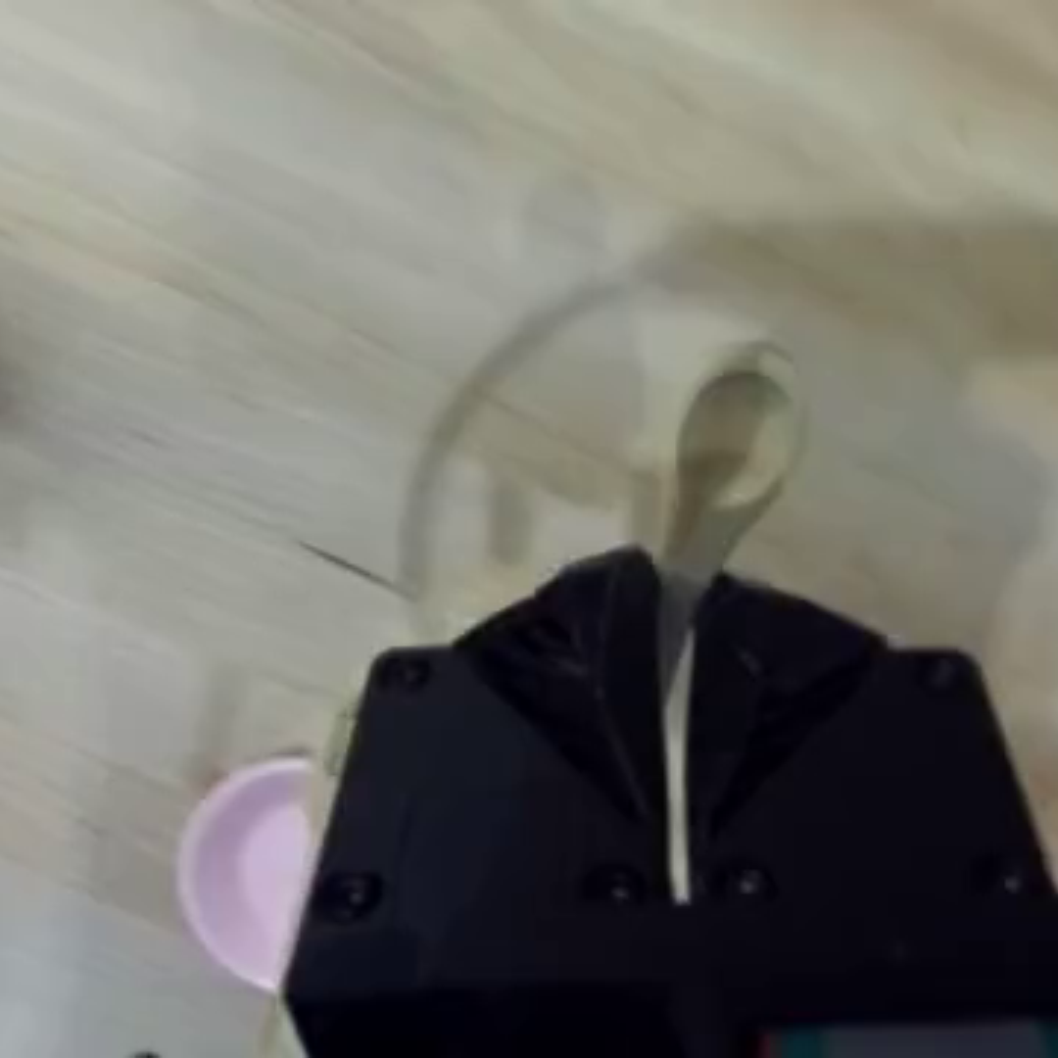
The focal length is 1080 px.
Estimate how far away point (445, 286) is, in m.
0.324
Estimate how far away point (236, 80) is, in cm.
31.4
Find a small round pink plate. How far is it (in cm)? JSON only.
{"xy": [251, 827], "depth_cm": 34.3}
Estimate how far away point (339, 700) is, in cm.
34.2
